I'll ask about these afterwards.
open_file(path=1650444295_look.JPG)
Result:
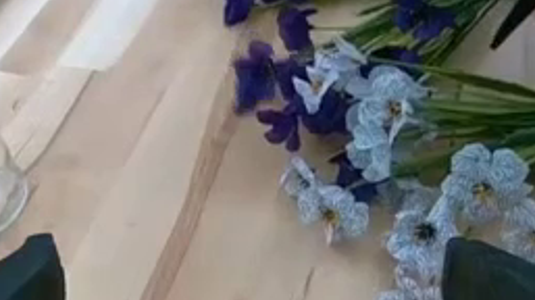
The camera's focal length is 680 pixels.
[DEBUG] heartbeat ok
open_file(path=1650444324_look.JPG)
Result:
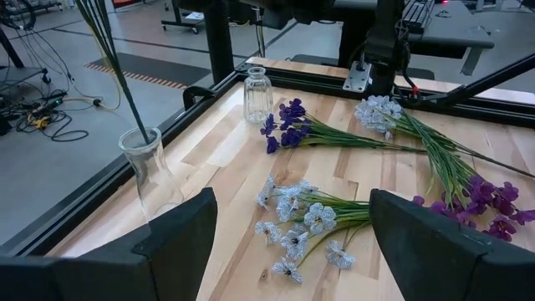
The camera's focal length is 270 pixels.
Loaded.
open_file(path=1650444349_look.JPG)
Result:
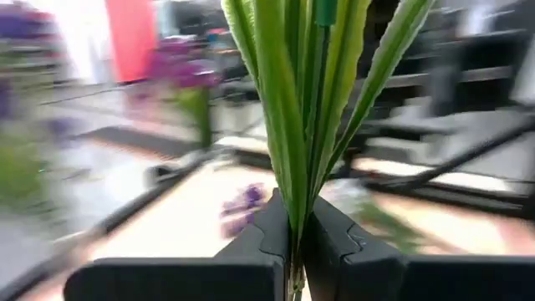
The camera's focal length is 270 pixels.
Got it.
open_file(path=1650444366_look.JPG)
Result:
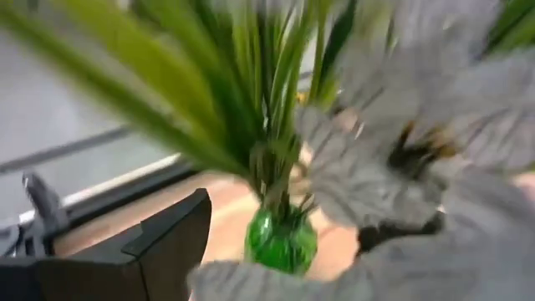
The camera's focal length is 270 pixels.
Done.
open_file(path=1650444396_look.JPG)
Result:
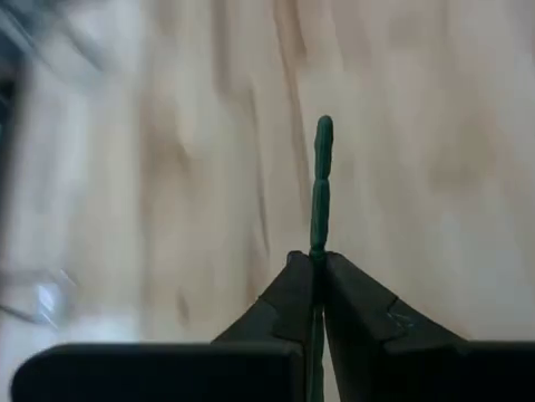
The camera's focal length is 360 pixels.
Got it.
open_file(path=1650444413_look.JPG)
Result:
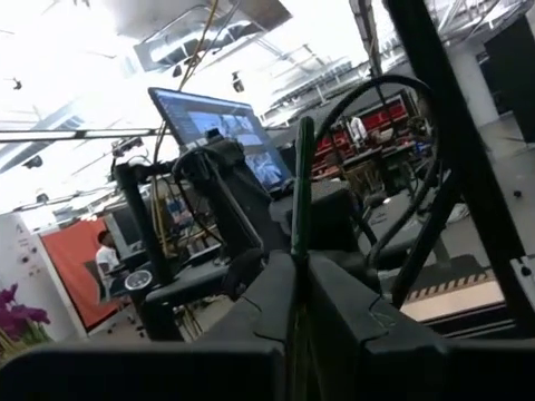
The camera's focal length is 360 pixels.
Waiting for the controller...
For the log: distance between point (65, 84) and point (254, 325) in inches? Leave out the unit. 180.5
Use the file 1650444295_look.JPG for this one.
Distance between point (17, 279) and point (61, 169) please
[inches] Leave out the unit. 12.4
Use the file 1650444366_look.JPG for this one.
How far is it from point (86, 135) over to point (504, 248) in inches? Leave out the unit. 71.0
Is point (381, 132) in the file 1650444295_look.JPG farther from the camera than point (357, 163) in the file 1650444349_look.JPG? no
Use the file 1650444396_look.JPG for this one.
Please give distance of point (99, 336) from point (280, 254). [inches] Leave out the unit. 7.6
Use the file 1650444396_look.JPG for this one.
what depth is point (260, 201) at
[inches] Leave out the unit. 12.3
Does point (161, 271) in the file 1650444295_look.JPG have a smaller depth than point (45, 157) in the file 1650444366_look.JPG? yes
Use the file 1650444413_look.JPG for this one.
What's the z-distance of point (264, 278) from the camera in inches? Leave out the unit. 3.4
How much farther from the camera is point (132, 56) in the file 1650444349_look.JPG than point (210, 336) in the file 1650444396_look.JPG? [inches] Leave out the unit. 167.2
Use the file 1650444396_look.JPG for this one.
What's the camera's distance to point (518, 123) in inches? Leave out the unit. 9.5
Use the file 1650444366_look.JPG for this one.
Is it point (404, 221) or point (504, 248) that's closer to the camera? point (504, 248)
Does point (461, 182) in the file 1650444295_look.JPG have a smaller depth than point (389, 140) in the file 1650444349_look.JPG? yes
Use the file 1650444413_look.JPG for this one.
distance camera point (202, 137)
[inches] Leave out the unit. 40.8
